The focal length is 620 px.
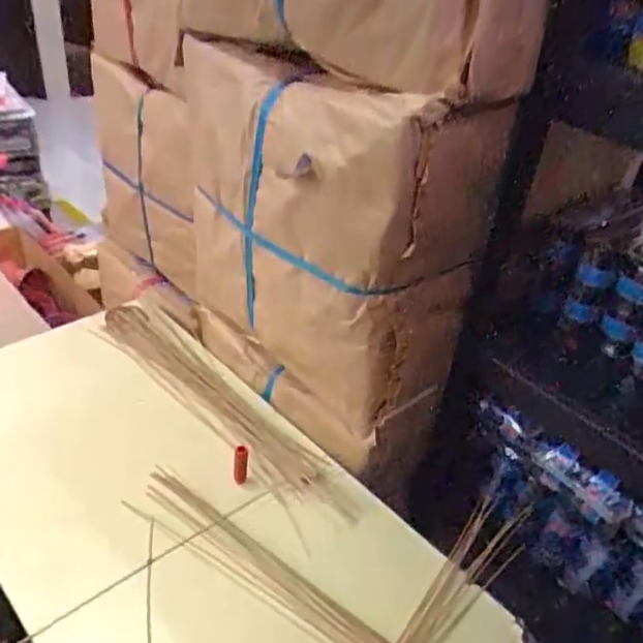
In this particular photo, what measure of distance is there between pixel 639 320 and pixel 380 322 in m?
0.341

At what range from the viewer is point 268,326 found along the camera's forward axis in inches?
32.47

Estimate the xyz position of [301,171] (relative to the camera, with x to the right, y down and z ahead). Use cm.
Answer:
(-2.1, -15.4, 63.5)

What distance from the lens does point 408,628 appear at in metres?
0.668

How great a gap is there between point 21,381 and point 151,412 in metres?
0.203

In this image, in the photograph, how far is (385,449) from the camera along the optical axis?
0.810 m

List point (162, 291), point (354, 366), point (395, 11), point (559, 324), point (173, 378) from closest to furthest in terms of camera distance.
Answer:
point (395, 11)
point (354, 366)
point (559, 324)
point (173, 378)
point (162, 291)

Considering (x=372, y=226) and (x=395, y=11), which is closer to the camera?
(x=395, y=11)

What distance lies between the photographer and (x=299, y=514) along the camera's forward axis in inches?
30.41

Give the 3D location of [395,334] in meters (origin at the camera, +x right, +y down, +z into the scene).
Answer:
(0.082, 0.014, 0.688)

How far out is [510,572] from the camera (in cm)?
93.8

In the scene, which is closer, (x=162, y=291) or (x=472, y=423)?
(x=472, y=423)

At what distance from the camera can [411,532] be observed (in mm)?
756

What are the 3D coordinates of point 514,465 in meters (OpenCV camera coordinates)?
(0.281, 0.210, 0.899)

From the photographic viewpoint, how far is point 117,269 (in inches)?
51.11

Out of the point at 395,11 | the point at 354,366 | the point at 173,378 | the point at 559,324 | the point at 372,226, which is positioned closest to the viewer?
the point at 395,11

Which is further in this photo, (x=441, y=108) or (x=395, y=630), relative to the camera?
(x=395, y=630)

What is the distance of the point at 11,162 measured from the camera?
2226 mm

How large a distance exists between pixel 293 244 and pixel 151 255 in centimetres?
52.7

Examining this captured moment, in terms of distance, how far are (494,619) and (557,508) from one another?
24.8 centimetres

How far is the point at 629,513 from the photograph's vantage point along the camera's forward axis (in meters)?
0.760

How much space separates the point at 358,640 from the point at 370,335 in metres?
0.318

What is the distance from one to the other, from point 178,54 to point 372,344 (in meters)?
0.463
